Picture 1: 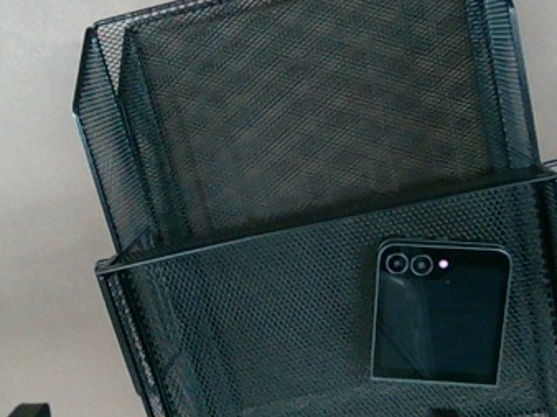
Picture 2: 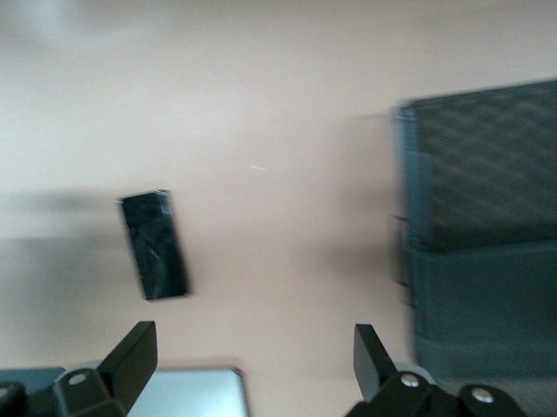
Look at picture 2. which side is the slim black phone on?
left

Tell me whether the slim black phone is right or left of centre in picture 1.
right

